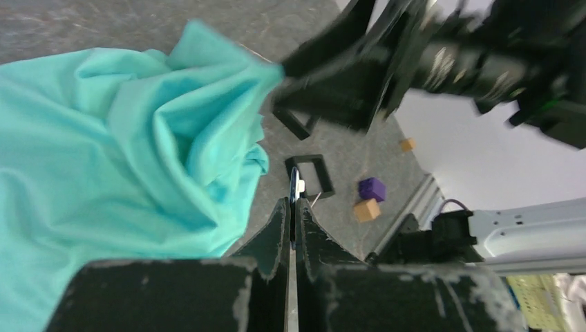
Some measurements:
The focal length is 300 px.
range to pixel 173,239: 27 cm.
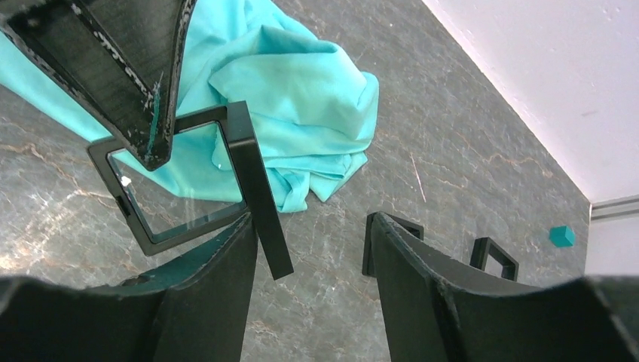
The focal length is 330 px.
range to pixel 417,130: 47 cm.
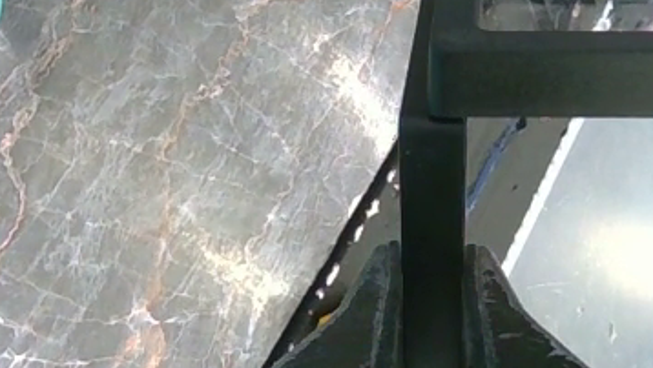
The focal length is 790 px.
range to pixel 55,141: 23 cm.
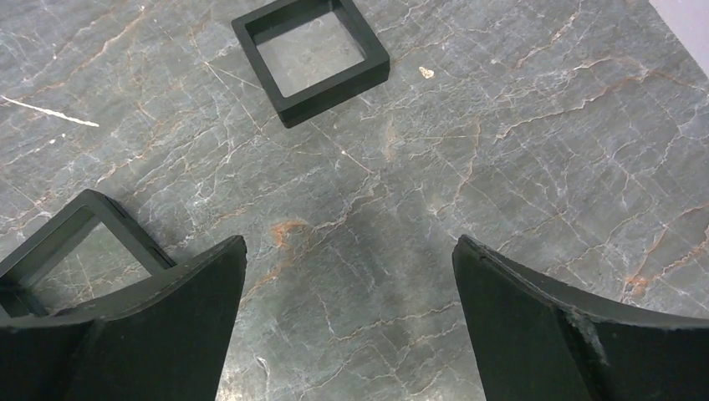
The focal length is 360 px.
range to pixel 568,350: 7 cm.
